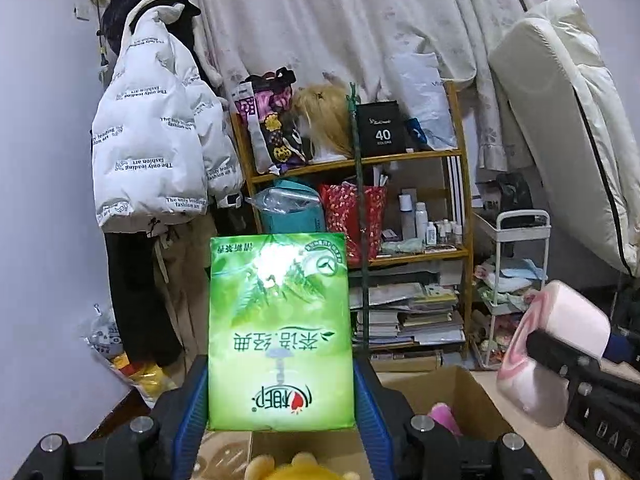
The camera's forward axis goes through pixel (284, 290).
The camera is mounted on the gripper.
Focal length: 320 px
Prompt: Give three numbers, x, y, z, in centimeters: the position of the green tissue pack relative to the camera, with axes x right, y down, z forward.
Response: (-0.1, 1.7, 10.8)

